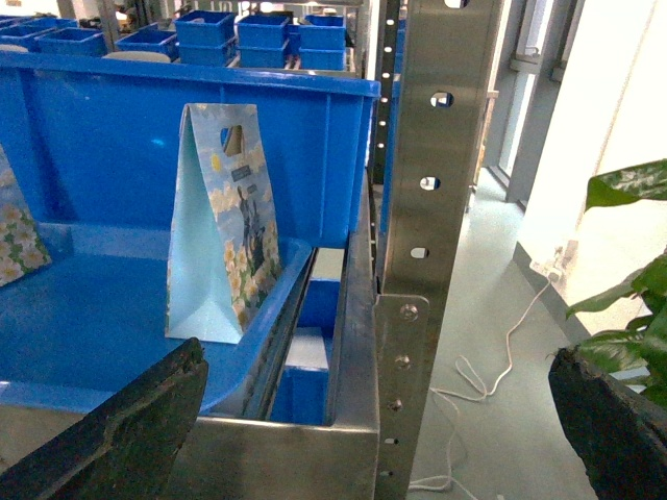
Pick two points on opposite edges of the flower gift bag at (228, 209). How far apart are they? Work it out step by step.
Physical span ≈ 16.8 cm
Edge pixels: (218, 340), (237, 106)
Span in the image = √((237 − 218)² + (340 − 106)²) = 235 px
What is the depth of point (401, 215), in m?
0.268
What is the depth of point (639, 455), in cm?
7.3
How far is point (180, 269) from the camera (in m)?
0.269
